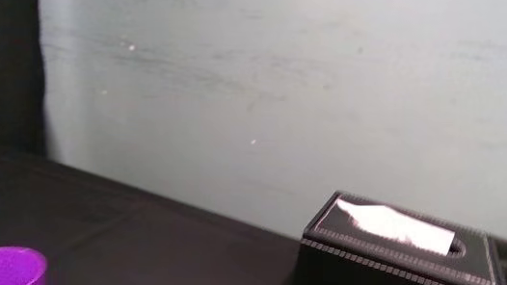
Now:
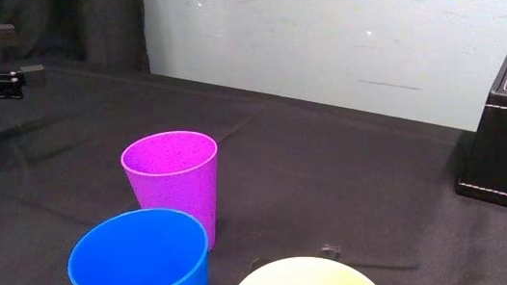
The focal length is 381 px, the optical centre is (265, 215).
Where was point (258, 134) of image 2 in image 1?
[125, 235]
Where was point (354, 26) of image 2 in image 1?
[241, 134]
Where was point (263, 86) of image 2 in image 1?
[160, 172]
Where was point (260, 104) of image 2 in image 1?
[137, 202]
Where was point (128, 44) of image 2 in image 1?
[24, 119]
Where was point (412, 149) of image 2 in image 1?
[262, 261]
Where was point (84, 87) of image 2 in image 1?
out of view
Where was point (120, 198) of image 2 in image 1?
out of view
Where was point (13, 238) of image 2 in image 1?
out of view
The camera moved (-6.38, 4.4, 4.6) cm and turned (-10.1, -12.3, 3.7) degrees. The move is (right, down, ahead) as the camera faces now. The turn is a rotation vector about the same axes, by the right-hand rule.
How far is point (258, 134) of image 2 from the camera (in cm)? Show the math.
Match in image 1: (125, 235)
Lens distortion: small
With the camera's turn undone = (125, 235) rotated by (10.1, 12.3, -3.7) degrees = (211, 174)
Shift in x = 211 - 258 = -47 px
Pixels from centre = 211 - 265 = -54 px
Depth = (focal length * move right - pixels from centre * move ahead) / shift = (381 * (-6.38) - (-54) * 4.6) / (-47) = (-2430.78 - (-248.4)) / (-47) = -2182.38 / (-47) = 46.4 cm
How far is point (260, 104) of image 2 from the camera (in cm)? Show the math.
Match in image 1: (137, 202)
Lens distortion: small
With the camera's turn undone = (137, 202) rotated by (10.1, 12.3, -3.7) degrees = (219, 141)
Shift in x = 219 - 260 = -41 px
Pixels from centre = 219 - 265 = -46 px
Depth = (focal length * move right - pixels from centre * move ahead) / shift = (381 * (-6.38) - (-46) * 4.6) / (-41) = (-2430.78 - (-211.6)) / (-41) = -2219.18 / (-41) = 54.1 cm
